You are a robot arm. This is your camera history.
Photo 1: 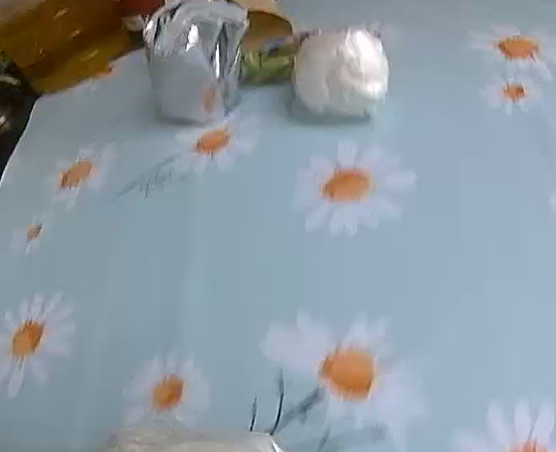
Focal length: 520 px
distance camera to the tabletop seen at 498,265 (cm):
19.8
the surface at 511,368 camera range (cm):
16.8
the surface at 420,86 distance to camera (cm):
28.9
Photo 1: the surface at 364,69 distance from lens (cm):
25.2
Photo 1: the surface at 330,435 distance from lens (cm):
17.1
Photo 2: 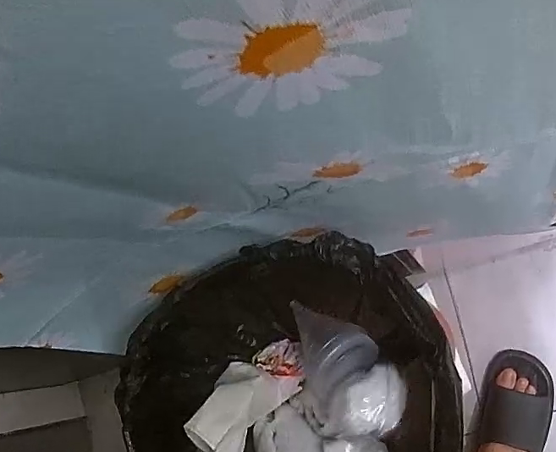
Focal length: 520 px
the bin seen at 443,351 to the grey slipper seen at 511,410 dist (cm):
48.6
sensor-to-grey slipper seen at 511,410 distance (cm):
66.7
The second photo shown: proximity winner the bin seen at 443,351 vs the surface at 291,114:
surface at 291,114
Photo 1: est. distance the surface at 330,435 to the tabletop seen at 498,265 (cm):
9.6
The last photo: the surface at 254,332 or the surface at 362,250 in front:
surface at 362,250
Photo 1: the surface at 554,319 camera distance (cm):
17.5
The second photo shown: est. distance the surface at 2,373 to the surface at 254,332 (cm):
64.2
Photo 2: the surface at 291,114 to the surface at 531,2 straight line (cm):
8.1
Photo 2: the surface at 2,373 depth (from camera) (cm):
81.6
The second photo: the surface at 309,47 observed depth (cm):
12.8
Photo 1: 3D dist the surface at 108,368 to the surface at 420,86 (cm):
22.8
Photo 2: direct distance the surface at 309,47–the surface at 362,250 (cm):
20.8
